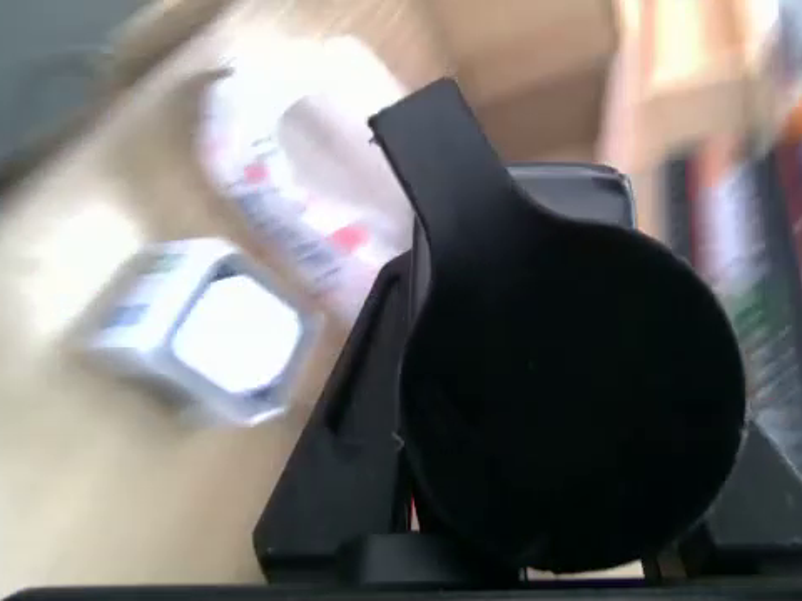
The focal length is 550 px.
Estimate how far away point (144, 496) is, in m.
0.368
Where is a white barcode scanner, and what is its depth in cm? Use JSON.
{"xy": [208, 333], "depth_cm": 35.6}
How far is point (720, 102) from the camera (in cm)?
82.3
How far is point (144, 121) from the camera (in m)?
0.392
